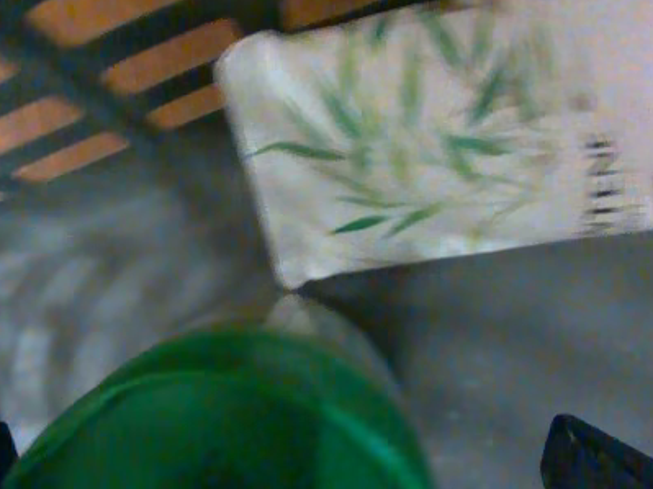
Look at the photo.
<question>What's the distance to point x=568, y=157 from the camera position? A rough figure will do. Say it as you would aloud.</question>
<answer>Ten centimetres.</answer>
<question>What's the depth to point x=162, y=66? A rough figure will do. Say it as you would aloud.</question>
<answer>Ten centimetres.</answer>
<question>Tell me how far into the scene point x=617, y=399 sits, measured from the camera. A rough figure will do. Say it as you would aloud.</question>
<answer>Fifteen centimetres.</answer>
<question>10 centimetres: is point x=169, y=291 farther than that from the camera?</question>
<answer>Yes.</answer>
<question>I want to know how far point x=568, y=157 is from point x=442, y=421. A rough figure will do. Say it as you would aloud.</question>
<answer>Eight centimetres.</answer>
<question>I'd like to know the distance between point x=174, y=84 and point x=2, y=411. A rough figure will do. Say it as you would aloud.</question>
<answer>Eleven centimetres.</answer>
